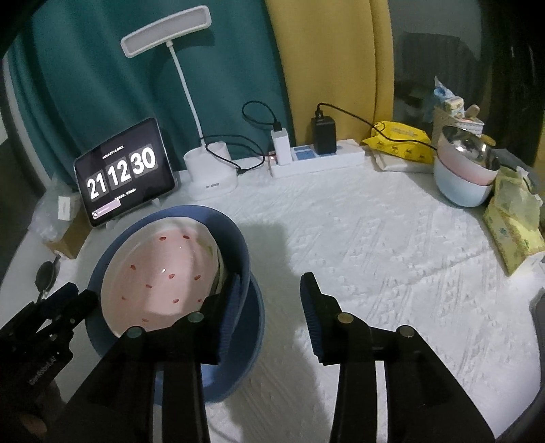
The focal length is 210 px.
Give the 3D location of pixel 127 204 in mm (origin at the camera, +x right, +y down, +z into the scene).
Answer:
(-309, -37, 378)

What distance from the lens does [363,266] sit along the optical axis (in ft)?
0.74

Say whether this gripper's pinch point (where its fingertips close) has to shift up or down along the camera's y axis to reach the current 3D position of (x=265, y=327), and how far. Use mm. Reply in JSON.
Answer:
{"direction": "down", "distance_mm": 73}

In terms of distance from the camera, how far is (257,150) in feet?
1.44

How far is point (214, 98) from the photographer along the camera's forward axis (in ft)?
1.11

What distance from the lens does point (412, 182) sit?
12.02 inches

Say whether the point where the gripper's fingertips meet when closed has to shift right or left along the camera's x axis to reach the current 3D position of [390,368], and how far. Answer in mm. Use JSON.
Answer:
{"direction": "right", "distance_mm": 43}

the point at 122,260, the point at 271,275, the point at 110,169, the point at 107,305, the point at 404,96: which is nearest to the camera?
the point at 107,305

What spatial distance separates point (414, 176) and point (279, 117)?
291mm

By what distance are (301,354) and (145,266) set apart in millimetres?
177

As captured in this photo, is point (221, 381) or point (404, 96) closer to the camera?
point (221, 381)

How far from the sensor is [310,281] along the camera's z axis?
10.8 cm

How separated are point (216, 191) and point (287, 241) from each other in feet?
0.59

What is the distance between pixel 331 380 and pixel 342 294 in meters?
0.09

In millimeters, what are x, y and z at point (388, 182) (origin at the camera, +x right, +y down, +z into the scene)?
(204, -67, 318)

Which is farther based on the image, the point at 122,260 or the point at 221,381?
the point at 122,260

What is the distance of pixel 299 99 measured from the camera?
339 mm

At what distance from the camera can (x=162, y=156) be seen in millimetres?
379

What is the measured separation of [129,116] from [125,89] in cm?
6.7

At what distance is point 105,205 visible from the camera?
0.36m

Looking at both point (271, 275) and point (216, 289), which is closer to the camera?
point (216, 289)

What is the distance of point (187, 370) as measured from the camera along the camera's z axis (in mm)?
50

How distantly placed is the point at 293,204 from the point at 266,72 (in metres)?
0.26

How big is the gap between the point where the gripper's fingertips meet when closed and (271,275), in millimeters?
116

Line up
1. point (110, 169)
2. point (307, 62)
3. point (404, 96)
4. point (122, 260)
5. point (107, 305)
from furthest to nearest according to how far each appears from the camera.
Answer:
point (404, 96) > point (110, 169) > point (307, 62) > point (122, 260) > point (107, 305)

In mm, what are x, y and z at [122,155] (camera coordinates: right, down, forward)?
(-317, -144, 354)

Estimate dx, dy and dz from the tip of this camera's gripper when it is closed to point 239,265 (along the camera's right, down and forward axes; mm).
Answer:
(-23, -6, 17)
